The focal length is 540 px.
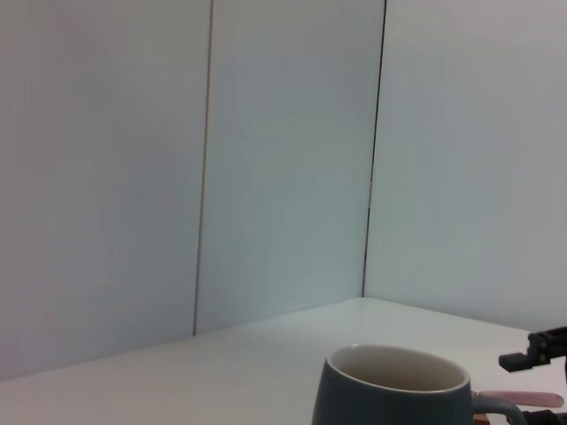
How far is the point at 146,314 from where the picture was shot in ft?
1.96

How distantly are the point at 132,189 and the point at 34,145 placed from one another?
0.366ft

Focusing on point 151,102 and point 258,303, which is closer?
point 151,102

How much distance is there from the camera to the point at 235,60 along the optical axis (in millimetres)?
659

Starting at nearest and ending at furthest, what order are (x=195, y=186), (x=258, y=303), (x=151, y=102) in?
(x=151, y=102) → (x=195, y=186) → (x=258, y=303)

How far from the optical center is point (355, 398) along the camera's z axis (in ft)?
0.86

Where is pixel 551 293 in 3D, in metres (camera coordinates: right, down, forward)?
(0.408, 0.118, 0.813)

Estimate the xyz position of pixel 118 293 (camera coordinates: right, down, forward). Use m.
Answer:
(-0.165, 0.082, 0.563)

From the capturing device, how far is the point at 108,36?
521mm

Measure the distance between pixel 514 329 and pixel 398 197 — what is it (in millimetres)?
283

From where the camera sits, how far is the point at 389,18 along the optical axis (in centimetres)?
95.1

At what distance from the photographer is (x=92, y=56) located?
510 millimetres

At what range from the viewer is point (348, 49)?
33.83 inches

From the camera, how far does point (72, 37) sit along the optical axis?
0.49m

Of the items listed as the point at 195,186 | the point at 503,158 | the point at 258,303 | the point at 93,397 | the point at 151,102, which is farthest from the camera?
the point at 503,158

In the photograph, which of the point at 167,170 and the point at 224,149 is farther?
the point at 224,149

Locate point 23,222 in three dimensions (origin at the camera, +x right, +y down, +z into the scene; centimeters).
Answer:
(-22.2, 0.7, 47.6)

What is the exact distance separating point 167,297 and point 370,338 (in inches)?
10.64

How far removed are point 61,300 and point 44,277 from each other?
30mm

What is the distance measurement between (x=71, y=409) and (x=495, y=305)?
0.66 m

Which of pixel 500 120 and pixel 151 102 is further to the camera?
pixel 500 120

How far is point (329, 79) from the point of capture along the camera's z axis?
2.706ft

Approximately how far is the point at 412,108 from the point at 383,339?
16.68 inches
